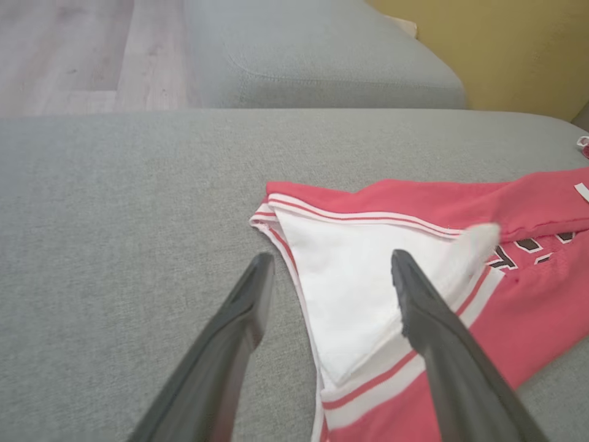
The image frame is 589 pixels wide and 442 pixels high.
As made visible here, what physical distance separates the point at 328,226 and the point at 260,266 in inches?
4.46

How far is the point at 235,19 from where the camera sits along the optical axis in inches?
24.94

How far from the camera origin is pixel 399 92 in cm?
58.9

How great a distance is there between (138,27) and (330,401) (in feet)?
5.911

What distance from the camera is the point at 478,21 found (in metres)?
0.662

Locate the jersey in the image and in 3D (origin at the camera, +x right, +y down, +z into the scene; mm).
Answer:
(527, 307), at (156, 58, 179)

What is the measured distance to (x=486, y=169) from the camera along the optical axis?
312 mm

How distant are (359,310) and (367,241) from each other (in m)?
0.050

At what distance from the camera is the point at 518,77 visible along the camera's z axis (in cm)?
60.0

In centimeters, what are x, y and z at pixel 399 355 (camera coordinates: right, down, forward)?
(5.6, 7.2, 15.0)

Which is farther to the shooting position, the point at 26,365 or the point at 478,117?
the point at 478,117

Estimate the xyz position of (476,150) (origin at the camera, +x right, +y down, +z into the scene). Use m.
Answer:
(0.222, -0.088, 0.344)

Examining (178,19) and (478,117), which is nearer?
(478,117)

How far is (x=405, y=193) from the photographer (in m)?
0.233

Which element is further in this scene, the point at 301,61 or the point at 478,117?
the point at 301,61

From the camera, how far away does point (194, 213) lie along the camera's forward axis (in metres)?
0.225

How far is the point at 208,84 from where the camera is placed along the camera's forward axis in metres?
0.623

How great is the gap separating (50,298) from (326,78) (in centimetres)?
51.2
